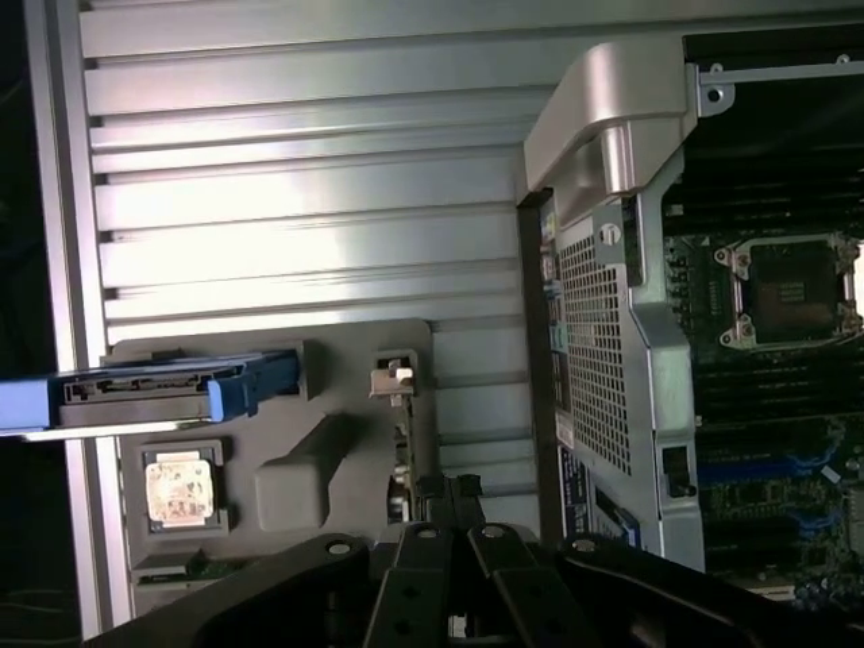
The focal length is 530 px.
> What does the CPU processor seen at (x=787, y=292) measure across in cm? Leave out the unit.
8.2
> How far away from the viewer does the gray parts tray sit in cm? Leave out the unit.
36.7
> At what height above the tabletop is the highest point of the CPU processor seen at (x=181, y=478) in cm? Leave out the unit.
2.5
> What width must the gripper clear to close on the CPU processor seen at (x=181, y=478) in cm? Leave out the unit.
4.8
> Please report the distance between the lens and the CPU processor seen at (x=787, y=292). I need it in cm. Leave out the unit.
35.4
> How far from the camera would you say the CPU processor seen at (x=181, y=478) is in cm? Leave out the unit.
34.8
